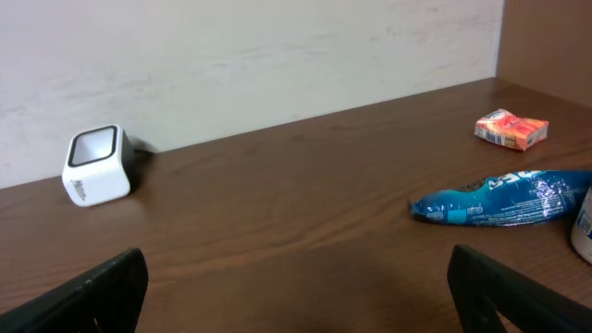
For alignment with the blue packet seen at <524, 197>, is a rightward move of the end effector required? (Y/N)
Y.
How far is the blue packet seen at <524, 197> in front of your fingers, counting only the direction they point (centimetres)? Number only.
18.5
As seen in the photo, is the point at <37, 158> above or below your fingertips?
Above.
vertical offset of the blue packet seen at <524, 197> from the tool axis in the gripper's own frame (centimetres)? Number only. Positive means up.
-8.0
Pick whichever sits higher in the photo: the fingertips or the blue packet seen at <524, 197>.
The blue packet seen at <524, 197>.
